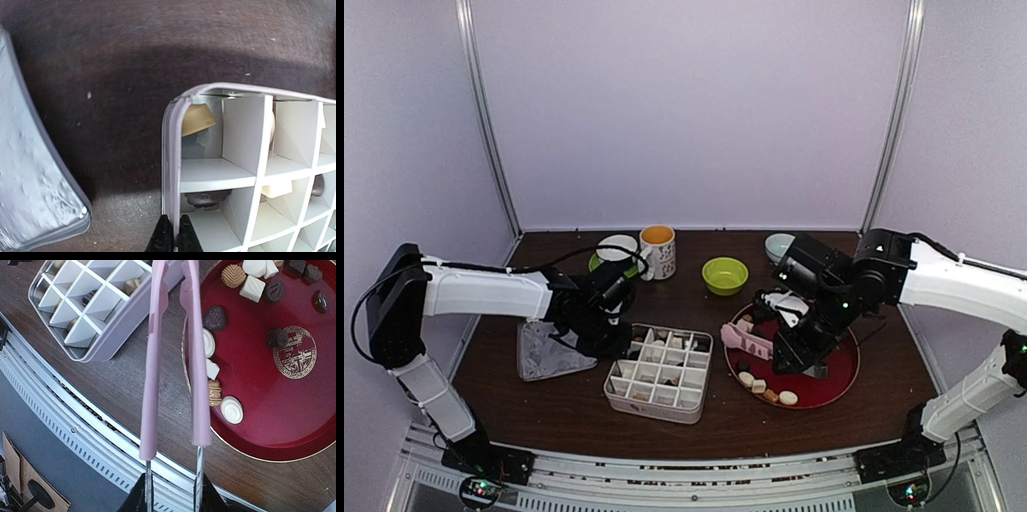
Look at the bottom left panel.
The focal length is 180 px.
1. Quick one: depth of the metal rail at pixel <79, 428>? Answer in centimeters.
28.5
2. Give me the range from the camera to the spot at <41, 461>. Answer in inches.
13.4
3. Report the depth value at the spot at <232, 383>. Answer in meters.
0.220
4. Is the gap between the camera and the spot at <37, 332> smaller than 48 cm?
Yes
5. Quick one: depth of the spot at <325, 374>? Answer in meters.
0.188
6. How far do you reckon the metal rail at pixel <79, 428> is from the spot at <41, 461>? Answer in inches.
8.2
